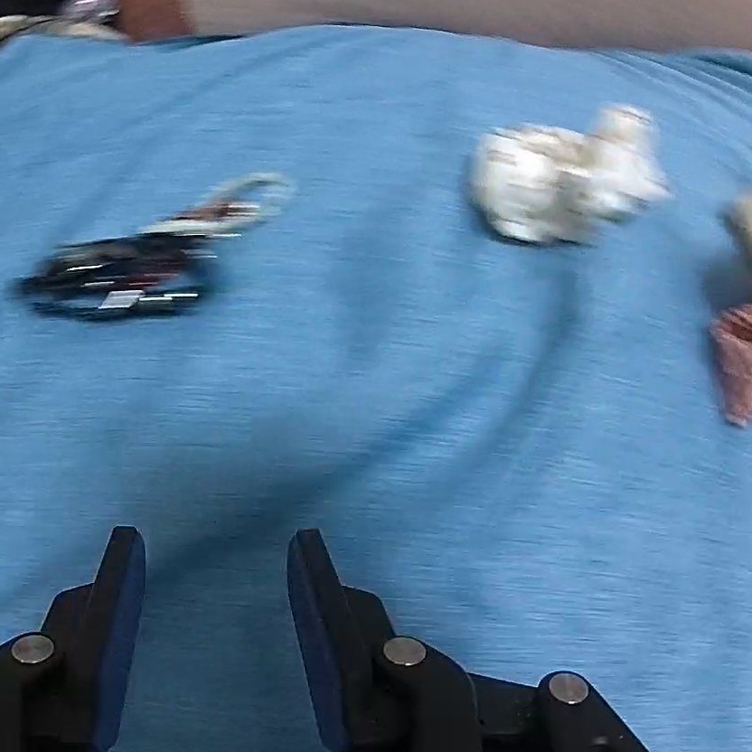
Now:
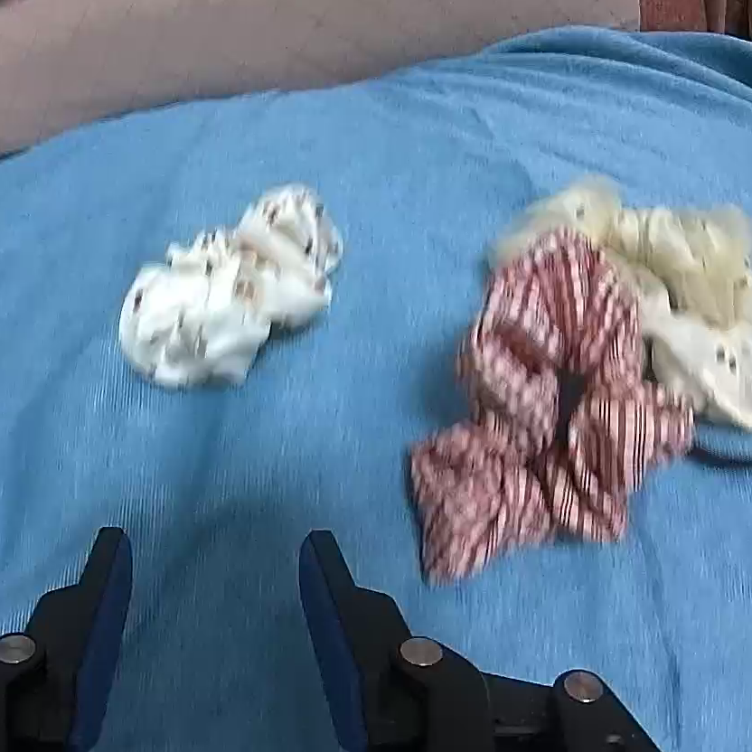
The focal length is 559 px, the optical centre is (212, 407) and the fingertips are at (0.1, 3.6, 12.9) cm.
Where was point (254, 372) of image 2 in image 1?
[596, 243]
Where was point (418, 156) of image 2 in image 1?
[661, 123]
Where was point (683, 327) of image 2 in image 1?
out of view
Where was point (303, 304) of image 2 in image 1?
[653, 195]
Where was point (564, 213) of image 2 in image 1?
out of view
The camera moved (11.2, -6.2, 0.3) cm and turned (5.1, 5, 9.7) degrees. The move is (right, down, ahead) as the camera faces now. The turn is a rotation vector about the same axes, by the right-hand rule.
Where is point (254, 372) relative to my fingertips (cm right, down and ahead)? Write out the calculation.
Same point in image 1: (596, 243)
Lens distortion: too large to triangulate
Estimated depth: about 20.2 cm
Right of the camera = (x - centre x) * depth / focal length = (254 - 212) * 20.2 / 559 = 1.5 cm
Down from the camera = (y - centre y) * depth / focal length = (372 - 407) * 20.2 / 559 = -1.3 cm
Offset = (right, down, depth) - fingertips = (1.5, -1.3, 20.2) - (0.1, 3.6, 12.9) = (1.4, -4.9, 7.3) cm
Would the fingertips close on that exact spot? no
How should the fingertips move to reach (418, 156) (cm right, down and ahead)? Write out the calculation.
Same point in image 1: (661, 123)
Lens distortion: too large to triangulate
Estimated depth: about 25.9 cm
Right of the camera: about 10.9 cm
Down from the camera: about -13.2 cm
Offset = (right, down, depth) - fingertips = (10.9, -13.2, 25.9) - (0.1, 3.6, 12.9) = (10.8, -16.8, 13.0) cm
Would the fingertips close on that exact spot? no
